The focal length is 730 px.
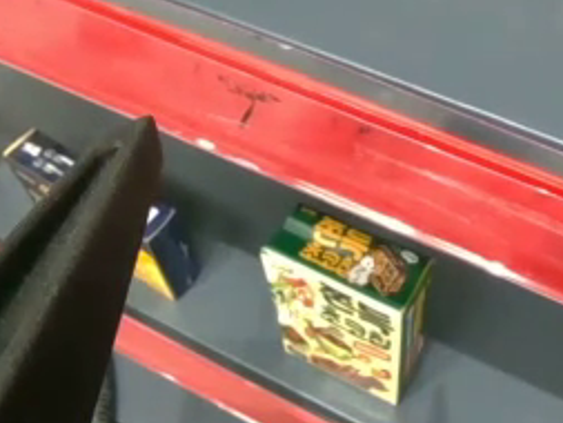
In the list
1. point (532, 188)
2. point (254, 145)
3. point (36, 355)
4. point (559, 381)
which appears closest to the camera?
point (36, 355)

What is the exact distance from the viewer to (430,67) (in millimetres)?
246

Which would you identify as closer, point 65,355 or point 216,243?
point 65,355

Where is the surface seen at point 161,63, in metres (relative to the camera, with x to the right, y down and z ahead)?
(-0.044, -0.055, 0.276)

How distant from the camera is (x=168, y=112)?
11.39 inches

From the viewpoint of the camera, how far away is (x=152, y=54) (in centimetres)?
27.5

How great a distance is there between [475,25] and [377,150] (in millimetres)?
60

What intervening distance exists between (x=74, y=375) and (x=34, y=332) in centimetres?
1.1

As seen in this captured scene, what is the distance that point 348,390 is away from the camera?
2.038ft

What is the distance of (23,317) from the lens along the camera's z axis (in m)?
0.087

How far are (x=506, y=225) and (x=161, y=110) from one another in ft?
0.456

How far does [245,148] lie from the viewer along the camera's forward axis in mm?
280

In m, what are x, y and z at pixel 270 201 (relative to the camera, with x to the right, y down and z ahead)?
(-0.010, -0.011, 0.717)

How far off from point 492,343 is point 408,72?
0.434 m

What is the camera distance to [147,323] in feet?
2.203

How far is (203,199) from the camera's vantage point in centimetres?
72.9

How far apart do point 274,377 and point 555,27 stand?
44.4 cm

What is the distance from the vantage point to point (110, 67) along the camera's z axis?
0.291 m

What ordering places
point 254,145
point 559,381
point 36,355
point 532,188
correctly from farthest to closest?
point 559,381
point 254,145
point 532,188
point 36,355

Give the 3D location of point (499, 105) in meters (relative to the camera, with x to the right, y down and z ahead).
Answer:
(0.072, -0.035, 0.234)

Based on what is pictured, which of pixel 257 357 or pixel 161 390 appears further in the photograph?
pixel 161 390

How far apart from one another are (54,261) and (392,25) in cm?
19.2

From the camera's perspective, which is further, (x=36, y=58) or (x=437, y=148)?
(x=36, y=58)
